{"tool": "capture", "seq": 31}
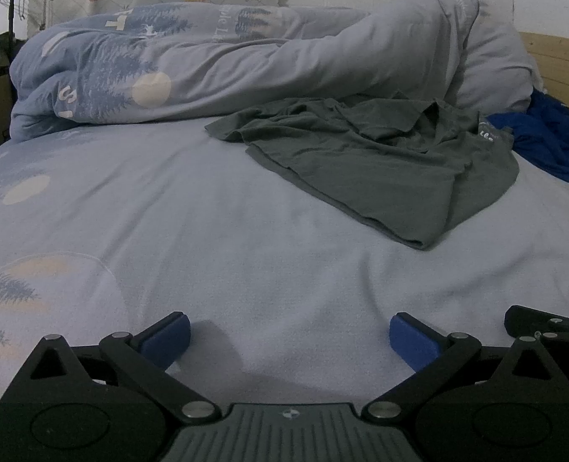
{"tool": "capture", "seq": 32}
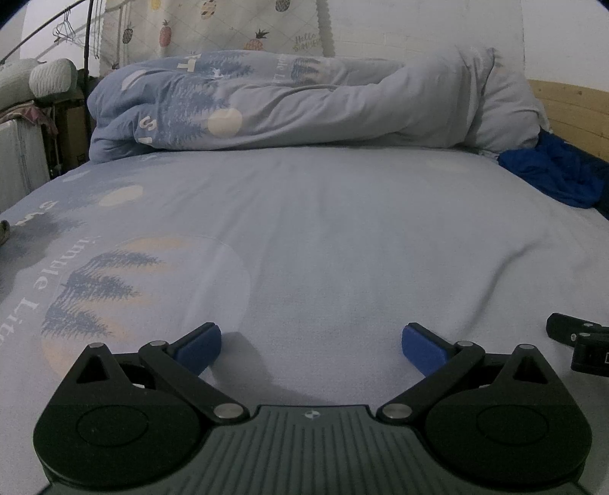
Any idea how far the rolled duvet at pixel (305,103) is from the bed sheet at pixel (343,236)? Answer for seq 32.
415 millimeters
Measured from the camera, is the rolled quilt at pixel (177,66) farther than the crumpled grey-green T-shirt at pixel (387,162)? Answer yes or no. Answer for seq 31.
yes
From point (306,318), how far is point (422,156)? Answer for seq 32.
545 millimeters
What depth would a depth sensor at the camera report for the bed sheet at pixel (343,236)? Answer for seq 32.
277 millimeters
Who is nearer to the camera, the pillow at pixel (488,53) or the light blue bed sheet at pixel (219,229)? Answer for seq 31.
the light blue bed sheet
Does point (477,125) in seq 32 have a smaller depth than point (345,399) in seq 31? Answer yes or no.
no
